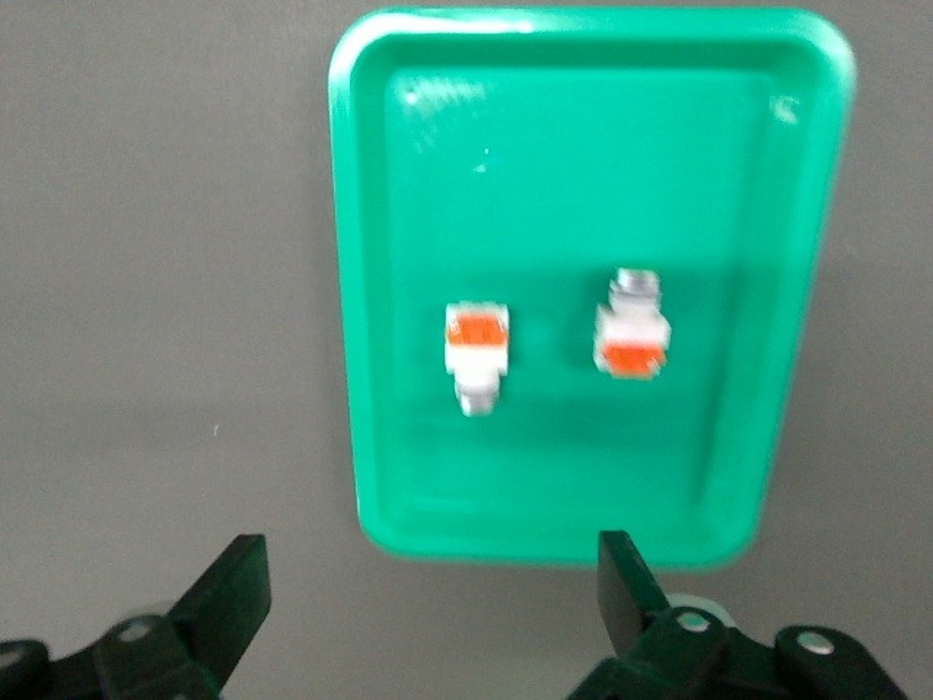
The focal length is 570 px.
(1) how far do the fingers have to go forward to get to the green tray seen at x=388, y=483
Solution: 219mm.
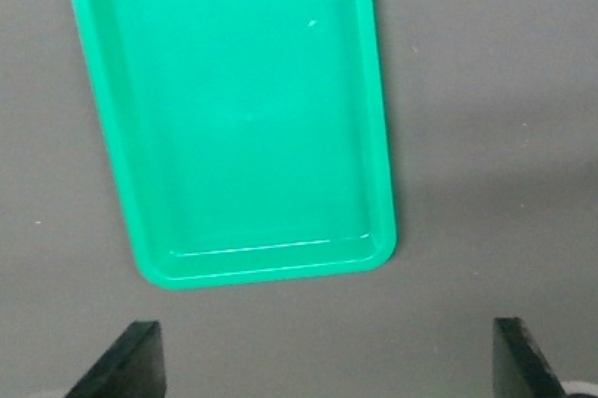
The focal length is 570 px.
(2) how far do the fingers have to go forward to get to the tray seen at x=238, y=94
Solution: 393mm.
